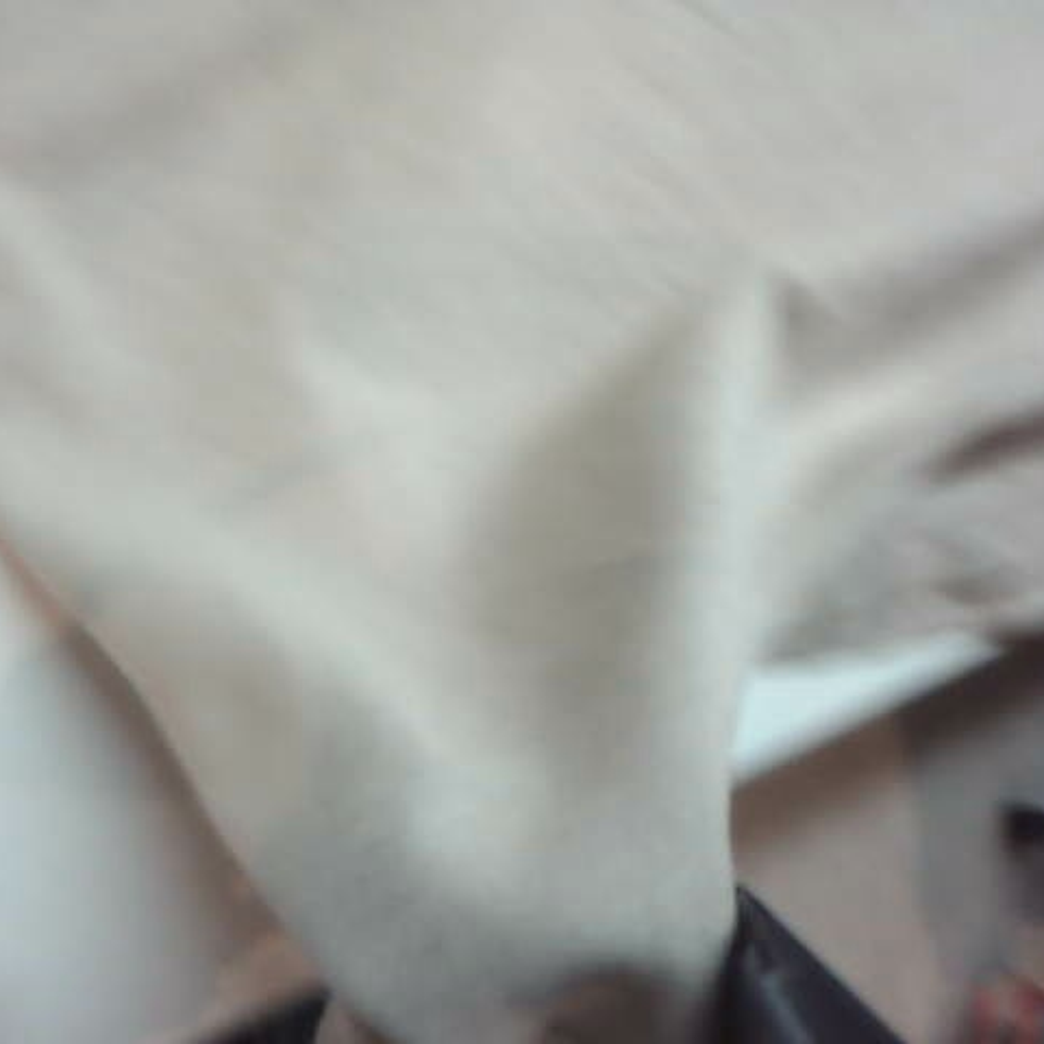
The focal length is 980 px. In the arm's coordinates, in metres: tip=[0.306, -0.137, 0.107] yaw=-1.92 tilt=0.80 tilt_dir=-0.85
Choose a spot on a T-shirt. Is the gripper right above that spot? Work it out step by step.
T-shirt: at (429, 501)
Where the gripper would land: (157, 825)
Offset right in the picture ≈ 0.048 m
Offset up in the picture ≈ 0.059 m
Picture right, in the arm's axes = (cos(yaw), sin(yaw)) = (cos(-1.92), sin(-1.92)) = (-0.342, -0.940)
Picture up, in the arm's axes = (-sin(yaw), cos(yaw)) = (0.940, -0.342)
Move = offset right * picture right + offset up * picture up = 0.048 * (-0.342, -0.940) + 0.059 * (0.940, -0.342) = (0.039, -0.065) m
New position = tip + move = (0.306, -0.137) + (0.039, -0.065) = (0.345, -0.202) m
Distance to move = sqrt(0.039^2 + (-0.065)^2) = 0.076 m
Lined up (within 0.02 m)? 0.076 >= 0.02, so no
